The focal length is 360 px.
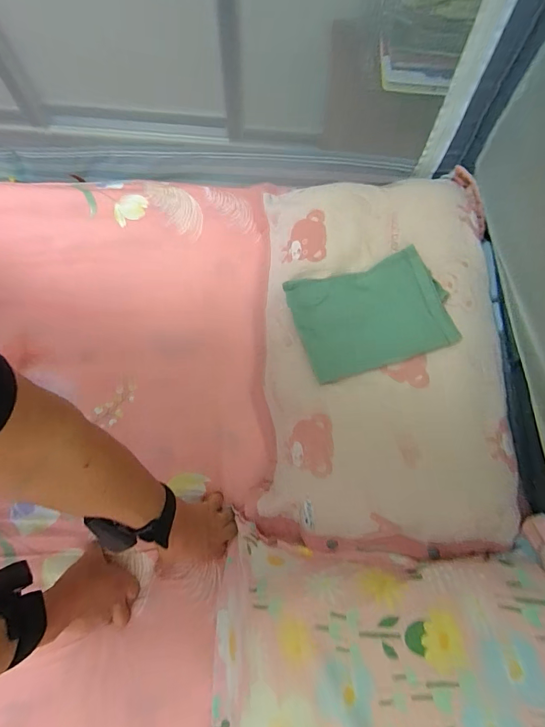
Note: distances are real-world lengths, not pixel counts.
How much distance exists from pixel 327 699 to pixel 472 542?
239 mm

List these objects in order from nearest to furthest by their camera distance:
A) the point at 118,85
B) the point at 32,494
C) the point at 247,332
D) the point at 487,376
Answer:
1. the point at 32,494
2. the point at 487,376
3. the point at 247,332
4. the point at 118,85

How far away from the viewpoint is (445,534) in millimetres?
425

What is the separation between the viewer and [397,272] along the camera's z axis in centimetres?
48.6

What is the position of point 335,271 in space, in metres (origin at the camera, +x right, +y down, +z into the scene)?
(0.092, -0.134, 0.520)

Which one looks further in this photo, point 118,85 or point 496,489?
point 118,85

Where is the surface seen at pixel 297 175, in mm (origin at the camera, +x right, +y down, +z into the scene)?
(46, -345, 655)

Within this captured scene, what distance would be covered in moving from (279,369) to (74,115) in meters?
1.20

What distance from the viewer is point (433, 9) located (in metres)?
0.64

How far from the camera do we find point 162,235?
0.59 meters

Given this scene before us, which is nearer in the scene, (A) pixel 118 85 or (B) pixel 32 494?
(B) pixel 32 494

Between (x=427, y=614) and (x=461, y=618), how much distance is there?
0.118 feet

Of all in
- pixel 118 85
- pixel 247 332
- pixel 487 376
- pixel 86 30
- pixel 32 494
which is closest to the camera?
pixel 32 494

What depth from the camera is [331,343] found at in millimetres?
493

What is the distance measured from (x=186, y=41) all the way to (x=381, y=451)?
1.27 meters

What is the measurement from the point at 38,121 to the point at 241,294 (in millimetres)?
1107

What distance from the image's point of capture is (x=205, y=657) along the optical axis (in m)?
0.45

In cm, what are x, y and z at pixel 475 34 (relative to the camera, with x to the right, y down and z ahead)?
(23.3, -37.9, 40.9)

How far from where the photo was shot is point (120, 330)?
56.2 centimetres

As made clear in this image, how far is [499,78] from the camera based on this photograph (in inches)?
17.73

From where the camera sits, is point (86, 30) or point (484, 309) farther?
point (86, 30)

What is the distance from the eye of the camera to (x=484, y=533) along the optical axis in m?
0.42

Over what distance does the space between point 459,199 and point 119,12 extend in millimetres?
1100
